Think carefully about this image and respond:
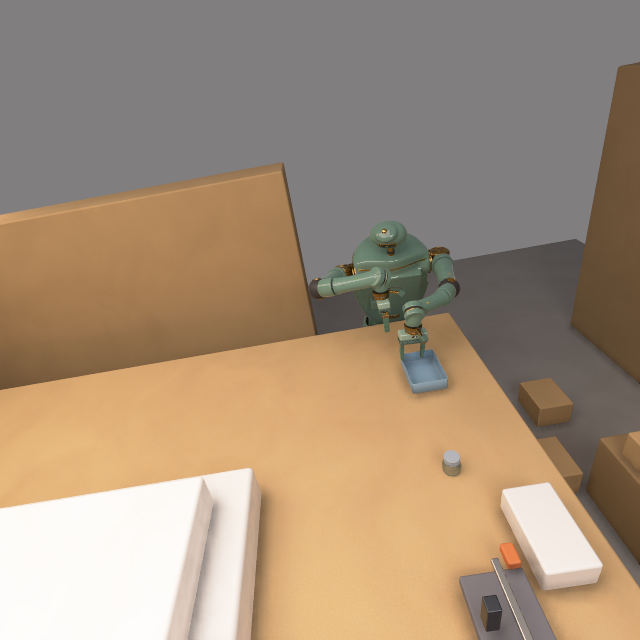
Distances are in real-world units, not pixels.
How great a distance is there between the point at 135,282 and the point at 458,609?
202.3 cm

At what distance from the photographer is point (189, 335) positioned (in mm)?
2361

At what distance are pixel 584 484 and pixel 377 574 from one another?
1.373 m

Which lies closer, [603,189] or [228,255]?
[228,255]

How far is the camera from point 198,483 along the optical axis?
1.051 meters

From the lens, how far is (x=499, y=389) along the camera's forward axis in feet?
4.884

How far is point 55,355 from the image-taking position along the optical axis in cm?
237.4

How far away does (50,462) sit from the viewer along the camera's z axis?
1.551 metres

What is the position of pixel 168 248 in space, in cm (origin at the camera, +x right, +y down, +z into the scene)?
(-79.5, -37.5, 208.5)

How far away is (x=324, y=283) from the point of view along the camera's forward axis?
5.427ft

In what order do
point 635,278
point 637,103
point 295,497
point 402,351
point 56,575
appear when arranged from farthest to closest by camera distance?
point 635,278, point 637,103, point 402,351, point 295,497, point 56,575

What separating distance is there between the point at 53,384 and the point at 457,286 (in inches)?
79.86

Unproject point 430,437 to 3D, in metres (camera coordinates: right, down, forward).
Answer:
(0.376, 0.400, 1.352)

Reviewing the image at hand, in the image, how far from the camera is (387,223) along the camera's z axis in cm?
178.4

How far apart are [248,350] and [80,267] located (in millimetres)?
1014

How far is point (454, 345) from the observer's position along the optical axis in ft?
5.771

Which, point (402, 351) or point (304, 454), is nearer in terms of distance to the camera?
point (304, 454)

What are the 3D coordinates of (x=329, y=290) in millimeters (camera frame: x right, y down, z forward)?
(39, -122, 1637)

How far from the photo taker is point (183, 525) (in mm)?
952

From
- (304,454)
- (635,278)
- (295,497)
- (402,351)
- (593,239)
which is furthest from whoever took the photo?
(593,239)

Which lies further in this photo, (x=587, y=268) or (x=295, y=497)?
(x=587, y=268)

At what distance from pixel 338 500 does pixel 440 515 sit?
0.297 metres

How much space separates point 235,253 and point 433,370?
1.182 meters
